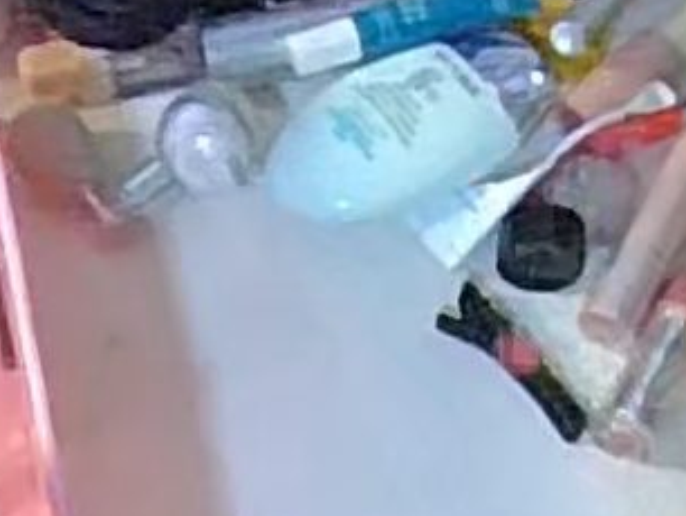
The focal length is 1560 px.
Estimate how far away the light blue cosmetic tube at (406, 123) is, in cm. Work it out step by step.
Opposite edges: (265, 188), (500, 94)
Physical size ≈ 8.3 cm
Apparent size = √((500 − 265)² + (188 − 94)²) = 253 px
Distance = focal length × physical size ÷ apparent size = 1560 × 8.3 ÷ 253 = 51.2 cm
